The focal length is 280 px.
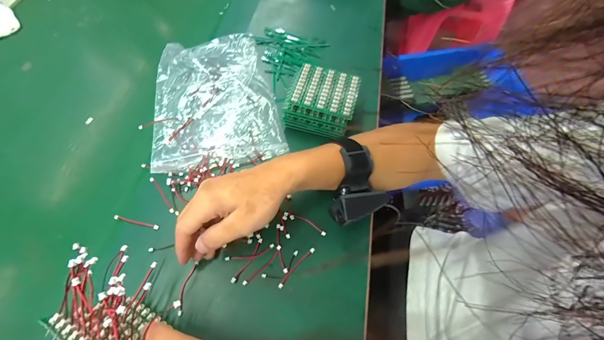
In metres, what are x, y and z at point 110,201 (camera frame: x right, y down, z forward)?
(-0.453, 0.073, 0.664)

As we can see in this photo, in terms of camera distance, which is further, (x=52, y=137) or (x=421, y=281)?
(x=52, y=137)

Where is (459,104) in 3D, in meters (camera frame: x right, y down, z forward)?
(0.496, -0.205, 0.884)

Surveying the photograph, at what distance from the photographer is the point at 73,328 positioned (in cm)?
20.8

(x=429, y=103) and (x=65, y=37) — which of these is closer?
(x=65, y=37)

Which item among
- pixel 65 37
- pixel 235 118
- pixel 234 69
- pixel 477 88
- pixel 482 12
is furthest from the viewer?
pixel 482 12

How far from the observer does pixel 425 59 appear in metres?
0.877

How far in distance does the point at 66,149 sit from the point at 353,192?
0.629 m

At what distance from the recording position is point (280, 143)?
39.6 cm

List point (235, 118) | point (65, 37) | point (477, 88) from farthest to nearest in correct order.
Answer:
point (477, 88) → point (65, 37) → point (235, 118)

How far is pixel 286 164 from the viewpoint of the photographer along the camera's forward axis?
290 millimetres

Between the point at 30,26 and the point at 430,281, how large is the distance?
82.9cm

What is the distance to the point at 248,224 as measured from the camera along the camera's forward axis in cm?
26.4

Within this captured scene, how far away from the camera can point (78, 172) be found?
0.619m

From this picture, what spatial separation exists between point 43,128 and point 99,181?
0.148 metres

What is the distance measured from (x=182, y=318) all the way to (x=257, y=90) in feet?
1.049

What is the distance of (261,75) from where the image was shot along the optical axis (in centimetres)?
45.5

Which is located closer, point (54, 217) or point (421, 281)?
point (421, 281)

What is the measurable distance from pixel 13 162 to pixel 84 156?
0.113 metres

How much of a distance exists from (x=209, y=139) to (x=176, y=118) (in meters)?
0.060

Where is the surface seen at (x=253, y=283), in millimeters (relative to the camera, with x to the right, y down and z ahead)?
(-53, 125, 311)

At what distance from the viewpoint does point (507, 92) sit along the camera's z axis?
0.869 metres

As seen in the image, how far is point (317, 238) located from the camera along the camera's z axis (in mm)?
340
